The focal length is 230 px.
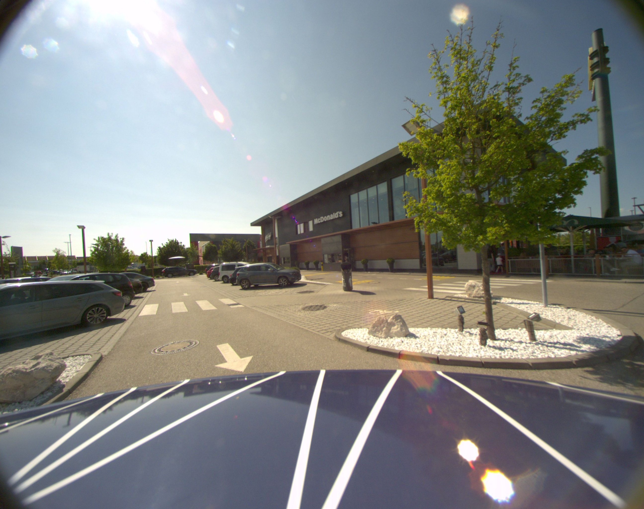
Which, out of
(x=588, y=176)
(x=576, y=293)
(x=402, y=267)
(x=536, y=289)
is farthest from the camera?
(x=402, y=267)

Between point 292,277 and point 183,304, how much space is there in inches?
235

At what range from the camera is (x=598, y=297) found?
23.0 ft

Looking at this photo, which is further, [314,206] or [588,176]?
[314,206]

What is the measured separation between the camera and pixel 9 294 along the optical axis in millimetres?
5425

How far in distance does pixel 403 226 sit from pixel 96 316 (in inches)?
707

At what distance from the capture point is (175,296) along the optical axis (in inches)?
558

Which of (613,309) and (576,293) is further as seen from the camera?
(576,293)

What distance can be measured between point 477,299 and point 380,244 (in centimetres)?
1336

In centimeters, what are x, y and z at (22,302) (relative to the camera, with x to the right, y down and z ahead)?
(-806, 121, 607)

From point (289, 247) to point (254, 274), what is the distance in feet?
59.8

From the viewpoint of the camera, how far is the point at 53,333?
19.5 ft

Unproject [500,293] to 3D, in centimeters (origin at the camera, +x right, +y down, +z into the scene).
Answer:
(665, 138, 849)

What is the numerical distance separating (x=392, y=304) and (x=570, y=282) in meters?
8.72

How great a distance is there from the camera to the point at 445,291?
9.71m

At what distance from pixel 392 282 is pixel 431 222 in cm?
1033

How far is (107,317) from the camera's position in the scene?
7.11 meters

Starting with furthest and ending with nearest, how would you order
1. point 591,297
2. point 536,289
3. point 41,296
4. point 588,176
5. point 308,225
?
point 308,225 → point 536,289 → point 591,297 → point 41,296 → point 588,176

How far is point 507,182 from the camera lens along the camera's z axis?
3331 mm

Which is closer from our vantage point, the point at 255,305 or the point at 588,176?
the point at 588,176

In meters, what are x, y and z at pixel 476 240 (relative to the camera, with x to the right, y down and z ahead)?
(2.33, -0.24, 3.44)

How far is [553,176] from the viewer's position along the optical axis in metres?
3.24

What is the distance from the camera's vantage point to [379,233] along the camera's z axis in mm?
20186
